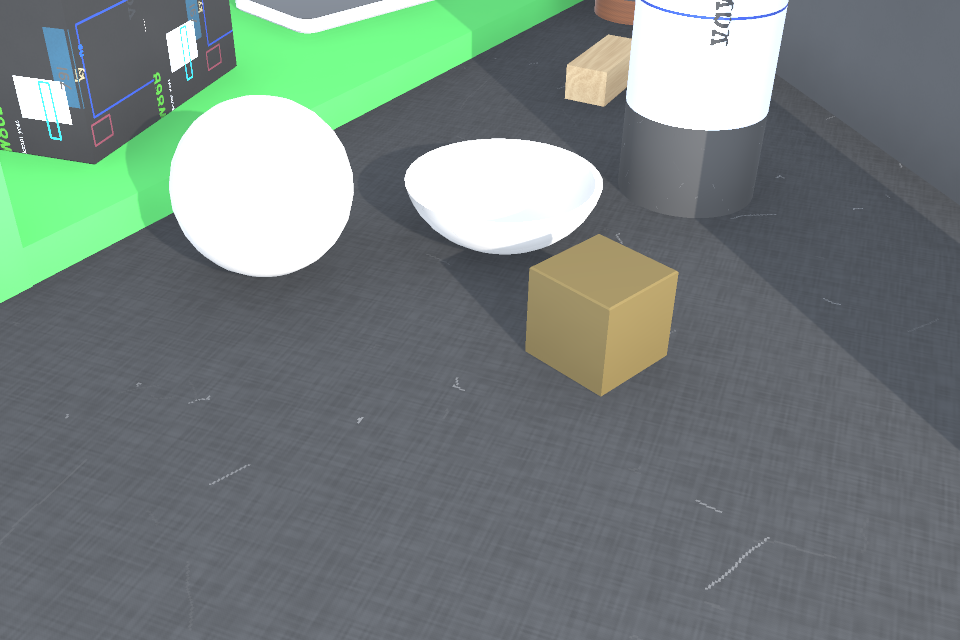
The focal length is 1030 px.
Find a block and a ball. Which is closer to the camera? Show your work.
Block: pixel (599, 71), depth ≈ 53.2 cm
Ball: pixel (261, 185), depth ≈ 35.0 cm
Compare the depths: 35.0 < 53.2
Answer: ball
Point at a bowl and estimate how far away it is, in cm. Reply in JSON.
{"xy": [503, 193], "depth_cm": 44.2}
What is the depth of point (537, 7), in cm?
64.8
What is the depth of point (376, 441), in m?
0.314
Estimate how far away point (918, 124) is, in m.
0.473
